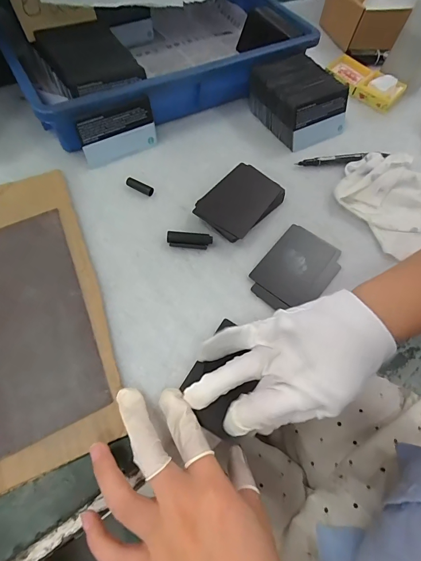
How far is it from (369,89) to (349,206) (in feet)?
0.694

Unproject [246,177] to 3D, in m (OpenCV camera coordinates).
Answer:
(0.040, -0.114, 0.367)

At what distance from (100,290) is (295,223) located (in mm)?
211

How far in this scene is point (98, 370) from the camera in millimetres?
264

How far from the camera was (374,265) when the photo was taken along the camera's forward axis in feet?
1.107

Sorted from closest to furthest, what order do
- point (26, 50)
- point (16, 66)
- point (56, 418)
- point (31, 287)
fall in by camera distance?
point (56, 418) → point (31, 287) → point (16, 66) → point (26, 50)

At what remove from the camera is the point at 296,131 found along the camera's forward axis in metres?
0.395

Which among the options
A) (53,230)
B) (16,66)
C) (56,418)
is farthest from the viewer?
(16,66)

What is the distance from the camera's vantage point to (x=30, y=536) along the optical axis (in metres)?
0.219

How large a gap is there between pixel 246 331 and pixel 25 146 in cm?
33.5

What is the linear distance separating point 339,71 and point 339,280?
0.349 m

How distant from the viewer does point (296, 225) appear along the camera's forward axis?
355 mm

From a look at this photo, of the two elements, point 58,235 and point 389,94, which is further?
point 389,94

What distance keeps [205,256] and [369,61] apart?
1.435 feet

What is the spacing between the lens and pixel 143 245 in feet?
1.094

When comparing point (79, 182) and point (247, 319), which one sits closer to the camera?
point (247, 319)

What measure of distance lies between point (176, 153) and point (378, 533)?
1.296ft

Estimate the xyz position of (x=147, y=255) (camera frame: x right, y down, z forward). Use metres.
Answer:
(-0.062, -0.025, 0.327)

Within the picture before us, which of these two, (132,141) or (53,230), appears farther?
(132,141)

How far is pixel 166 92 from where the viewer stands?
37.4 centimetres

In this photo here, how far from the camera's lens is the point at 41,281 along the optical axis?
295mm

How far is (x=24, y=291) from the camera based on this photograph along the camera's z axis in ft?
0.950

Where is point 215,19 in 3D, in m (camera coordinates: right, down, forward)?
(0.009, -0.431, 0.546)
